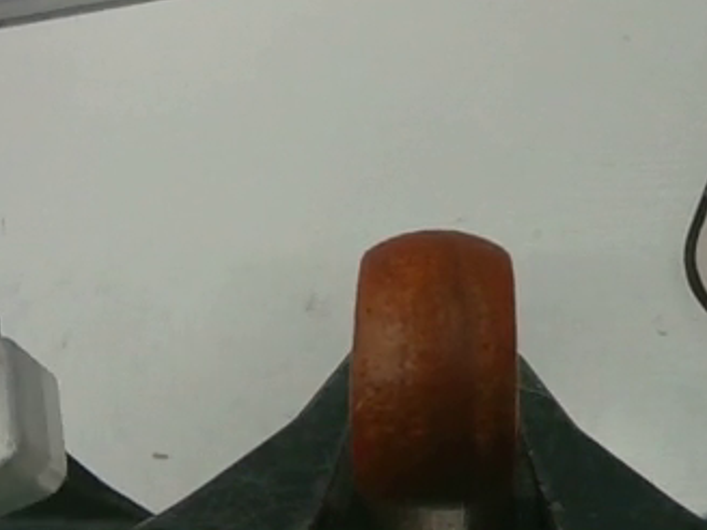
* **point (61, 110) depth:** 759 millimetres
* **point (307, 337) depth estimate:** 565 millimetres
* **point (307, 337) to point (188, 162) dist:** 178 millimetres
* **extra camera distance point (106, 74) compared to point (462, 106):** 174 millimetres
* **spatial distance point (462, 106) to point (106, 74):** 316 millimetres
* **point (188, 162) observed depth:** 669 millimetres
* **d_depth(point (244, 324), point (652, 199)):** 97 millimetres
